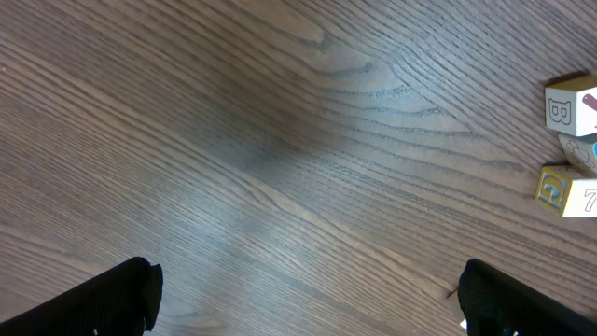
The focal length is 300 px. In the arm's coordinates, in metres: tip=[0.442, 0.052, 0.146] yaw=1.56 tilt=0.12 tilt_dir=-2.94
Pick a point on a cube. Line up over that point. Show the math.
Cube: pixel (571, 96)
Spot straight below the gripper: (303, 146)
Offset right in the picture ≈ 0.172 m
Offset up in the picture ≈ 0.045 m
Picture right, in the arm's axes = (cos(yaw), sin(yaw)) = (cos(1.56), sin(1.56)) = (0.011, 1.000)
Picture up, in the arm's axes = (-sin(yaw), cos(yaw)) = (-1.000, 0.011)
Move = offset right × picture right + offset up × picture up = 0.172 × (0.011, 1.000) + 0.045 × (-1.000, 0.011) = (-0.043, 0.172) m
Target = tip + move = (0.442, 0.052) + (-0.043, 0.172) = (0.399, 0.224) m
Distance to move = √((-0.043)² + 0.172²) = 0.177 m
Lined up already (within 0.02 m)? 0.177 ≥ 0.02, so no
